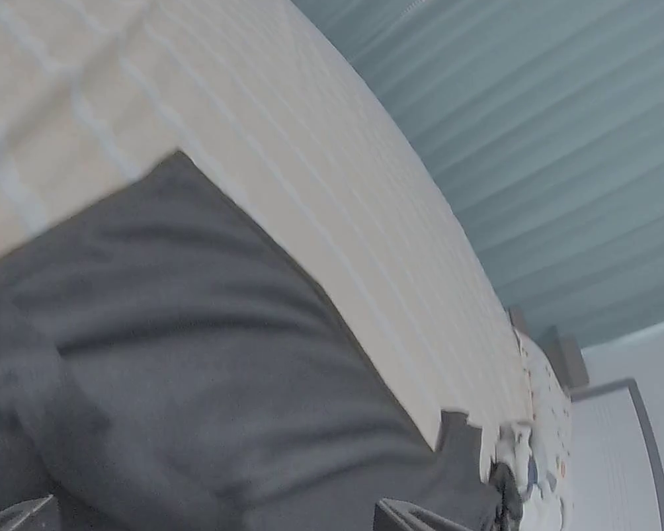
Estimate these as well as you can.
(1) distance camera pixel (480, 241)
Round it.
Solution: 5 feet
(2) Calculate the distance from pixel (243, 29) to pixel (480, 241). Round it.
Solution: 5 feet
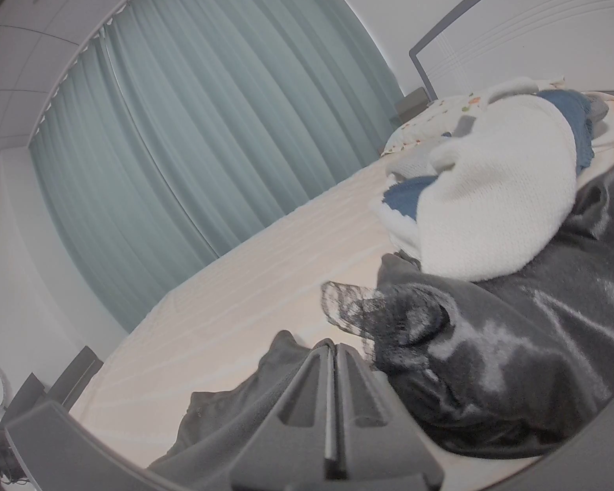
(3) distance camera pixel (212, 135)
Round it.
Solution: 4 feet
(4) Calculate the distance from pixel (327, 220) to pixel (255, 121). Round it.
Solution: 3 feet
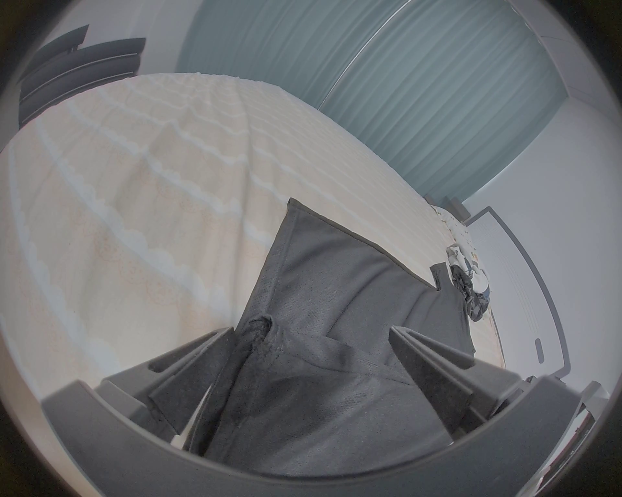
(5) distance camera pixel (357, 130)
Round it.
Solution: 4 feet
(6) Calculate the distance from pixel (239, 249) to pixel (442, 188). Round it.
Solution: 7 feet
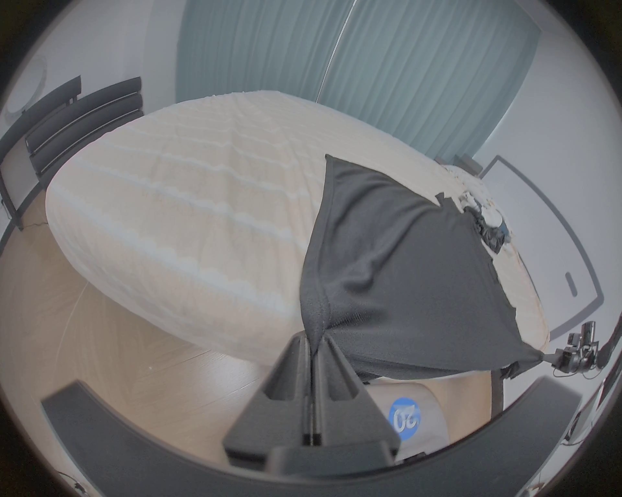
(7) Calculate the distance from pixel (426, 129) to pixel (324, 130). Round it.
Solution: 5 feet
